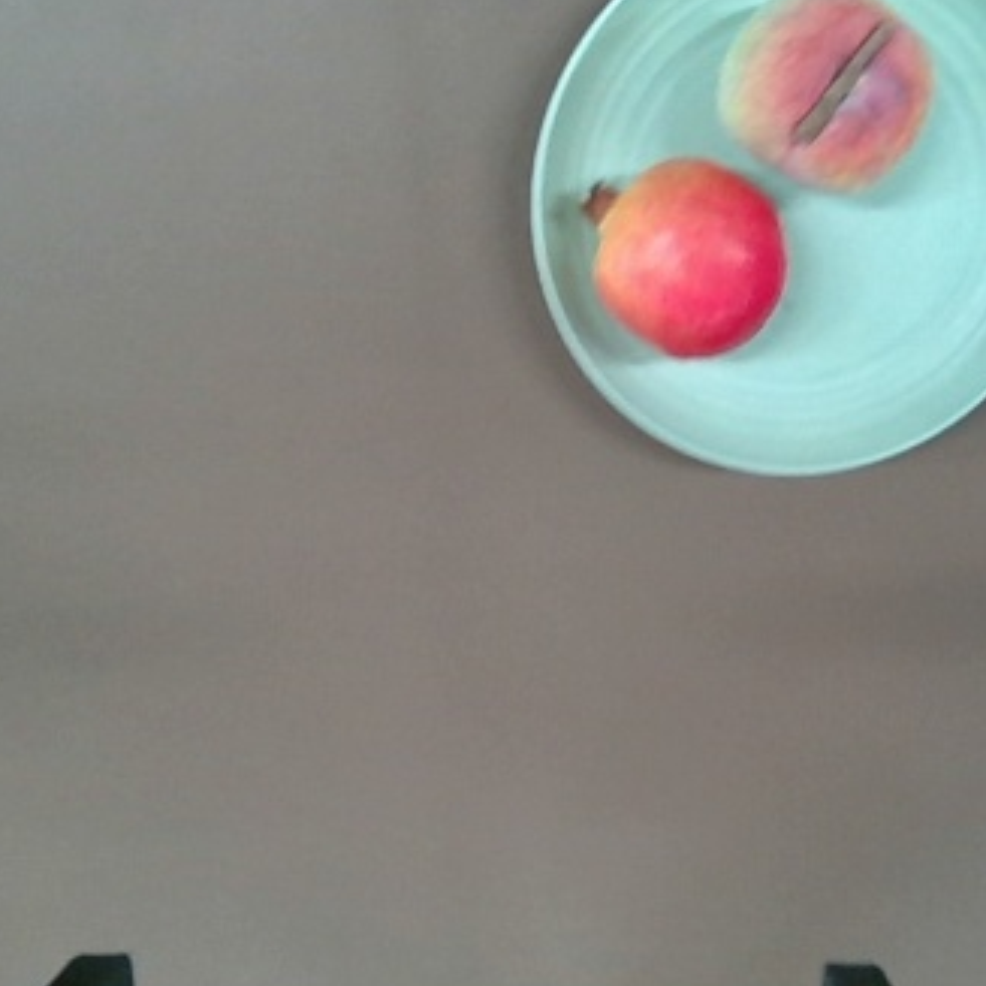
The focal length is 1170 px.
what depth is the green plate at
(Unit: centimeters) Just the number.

50.4

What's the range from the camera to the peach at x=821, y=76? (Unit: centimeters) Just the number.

41.9

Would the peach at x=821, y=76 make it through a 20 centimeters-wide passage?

yes

